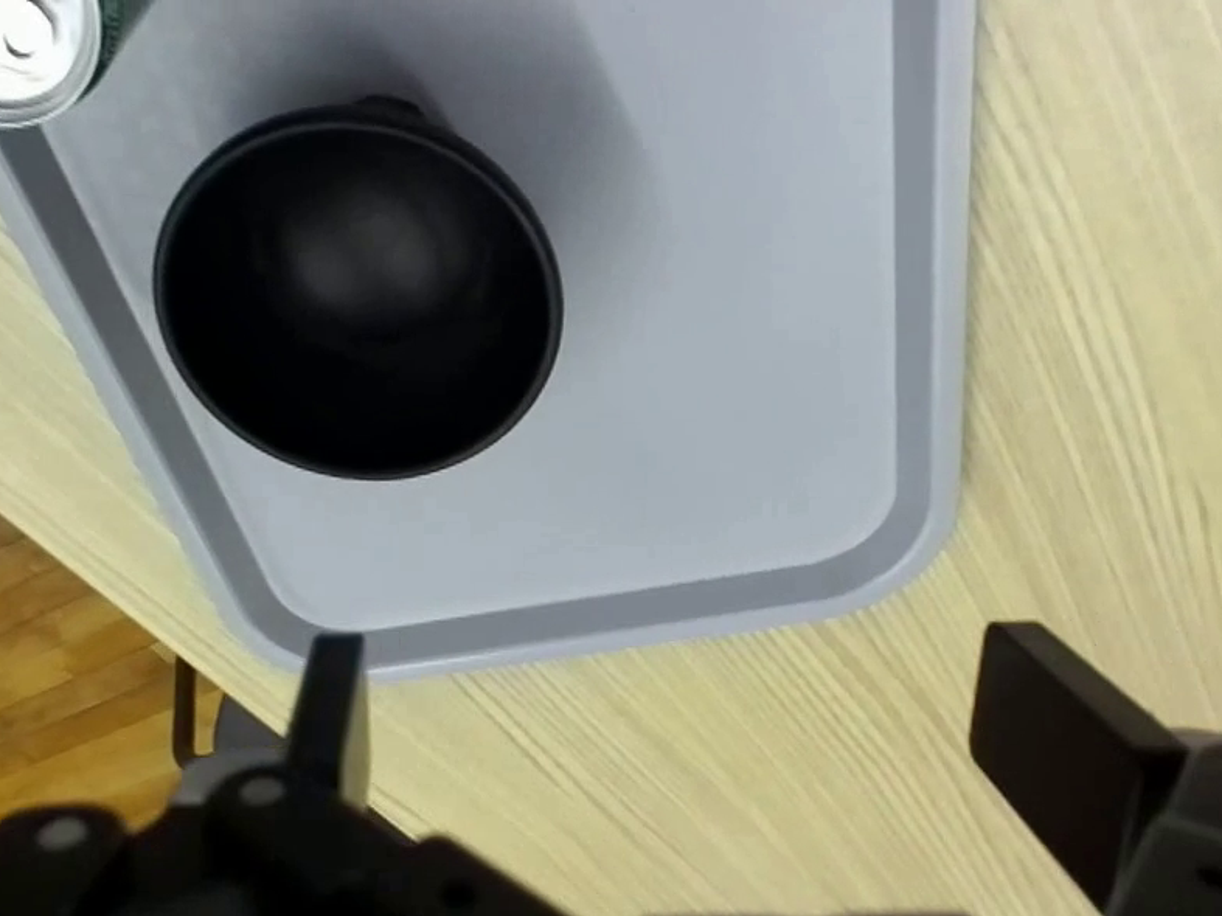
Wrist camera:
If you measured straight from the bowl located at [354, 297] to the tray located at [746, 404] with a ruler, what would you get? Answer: About 15.3 cm.
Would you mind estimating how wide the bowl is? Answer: About 12.1 cm.
